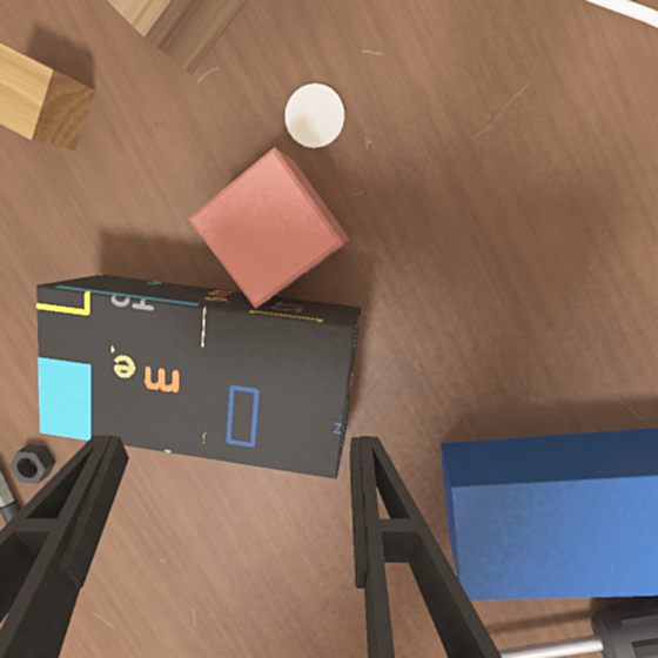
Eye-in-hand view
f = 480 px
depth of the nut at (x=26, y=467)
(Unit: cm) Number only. 23.5
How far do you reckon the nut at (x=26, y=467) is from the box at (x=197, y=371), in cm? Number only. 13.0
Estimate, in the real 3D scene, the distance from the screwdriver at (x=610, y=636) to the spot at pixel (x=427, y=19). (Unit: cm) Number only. 25.9
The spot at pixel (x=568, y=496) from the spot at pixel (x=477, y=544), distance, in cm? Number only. 3.7
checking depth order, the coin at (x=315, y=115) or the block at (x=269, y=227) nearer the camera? block
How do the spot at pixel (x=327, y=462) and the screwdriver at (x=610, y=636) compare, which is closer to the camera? spot at pixel (x=327, y=462)
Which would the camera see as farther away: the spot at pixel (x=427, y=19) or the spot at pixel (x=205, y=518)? spot at pixel (x=205, y=518)
